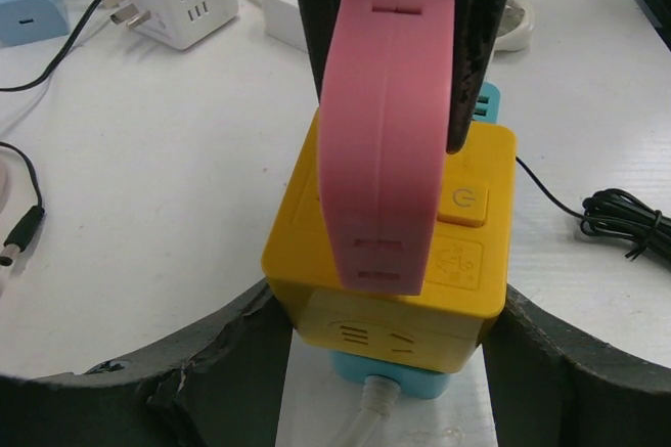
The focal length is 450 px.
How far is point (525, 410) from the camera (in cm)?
9.5
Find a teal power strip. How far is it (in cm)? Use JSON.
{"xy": [391, 380], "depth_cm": 16.3}
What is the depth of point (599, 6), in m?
0.339
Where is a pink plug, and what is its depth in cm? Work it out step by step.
Pixel: (386, 134)
Opposite edges: (320, 130), (446, 139)
Apparent span = √((446 - 320)² + (139 - 130)²) = 126 px
Actual span ≈ 1.8 cm
Depth = focal length · actual span / apparent span = 450 · 1.8 / 126 = 6.4 cm
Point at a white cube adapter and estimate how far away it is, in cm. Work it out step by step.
Pixel: (181, 11)
Opposite edges: (114, 15), (235, 15)
Apparent span = 235 - 114 = 121 px
Actual span ≈ 7.6 cm
Depth = focal length · actual span / apparent span = 450 · 7.6 / 121 = 28.3 cm
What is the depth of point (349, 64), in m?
0.063
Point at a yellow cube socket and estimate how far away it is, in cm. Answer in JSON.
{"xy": [461, 262], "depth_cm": 10.2}
